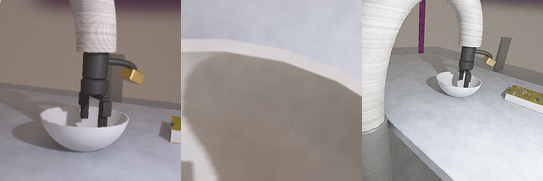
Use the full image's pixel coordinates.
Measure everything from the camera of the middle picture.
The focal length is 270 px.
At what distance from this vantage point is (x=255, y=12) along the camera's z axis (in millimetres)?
122

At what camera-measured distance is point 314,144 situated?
0.424 feet

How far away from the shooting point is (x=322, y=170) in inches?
5.36

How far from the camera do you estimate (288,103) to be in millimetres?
113

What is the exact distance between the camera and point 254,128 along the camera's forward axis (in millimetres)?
134

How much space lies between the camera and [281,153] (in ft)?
0.461
